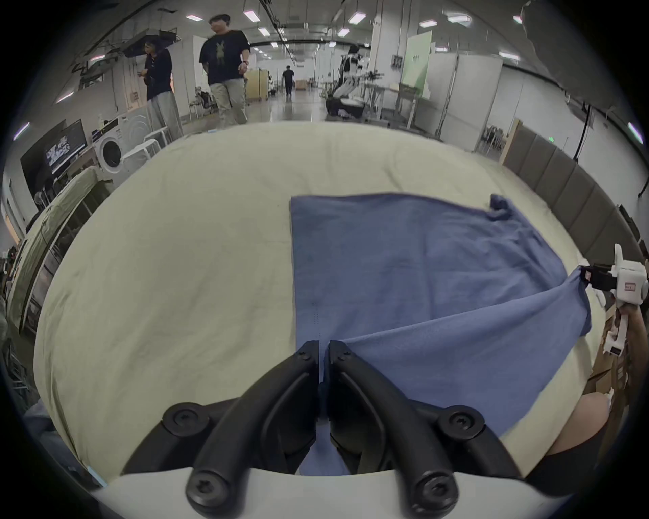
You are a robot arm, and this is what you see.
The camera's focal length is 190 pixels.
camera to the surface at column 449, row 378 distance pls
4.7 inches
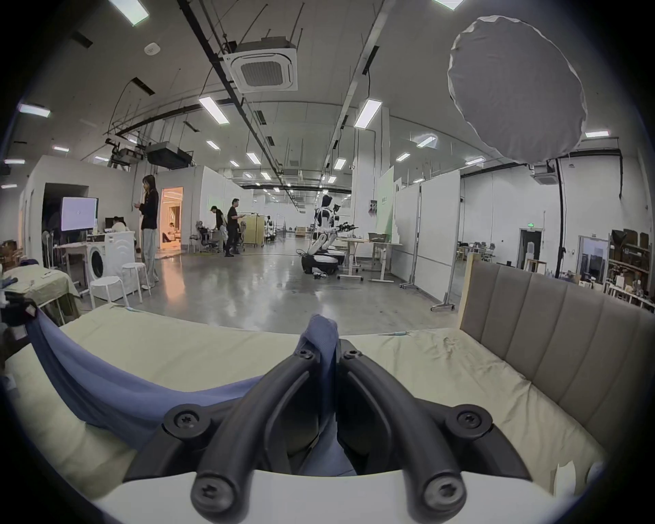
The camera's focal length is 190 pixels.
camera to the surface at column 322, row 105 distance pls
203.0 inches
